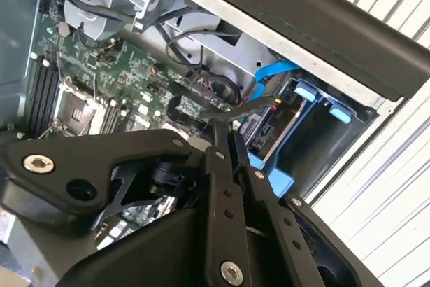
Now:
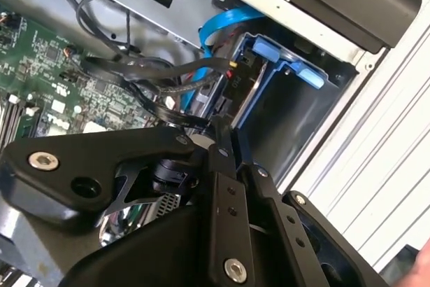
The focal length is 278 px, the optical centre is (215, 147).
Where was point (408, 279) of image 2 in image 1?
out of view
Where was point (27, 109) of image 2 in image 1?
[122, 111]
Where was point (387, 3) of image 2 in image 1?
[406, 63]
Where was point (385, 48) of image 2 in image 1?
[403, 98]
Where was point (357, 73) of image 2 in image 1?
[378, 115]
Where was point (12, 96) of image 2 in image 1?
[112, 100]
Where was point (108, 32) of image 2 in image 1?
[186, 52]
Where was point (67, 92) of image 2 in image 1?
[151, 99]
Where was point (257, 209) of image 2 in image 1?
on the gripper
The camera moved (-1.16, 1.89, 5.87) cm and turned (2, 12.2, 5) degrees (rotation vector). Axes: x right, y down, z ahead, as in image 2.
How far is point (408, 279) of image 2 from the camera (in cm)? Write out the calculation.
Match in image 1: out of view, so can't triangulate
Estimated depth ≈ 54.6 cm
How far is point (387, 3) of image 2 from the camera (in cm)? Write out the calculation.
Match in image 1: (406, 63)
Lens distortion: small
Without the rotation = (406, 63) rotated by (-2, -12.2, -5) degrees = (321, 70)
Disparity in y = 70 - 3 = 67 px
Pixels from centre = 70 - 147 = -77 px
Depth = (focal length · move down - pixels from centre · move ahead) / disparity = (278 · 1.89 - (-77) · 5.87) / 67 = (525.42 - (-451.99)) / 67 = 977.41 / 67 = 14.6 cm
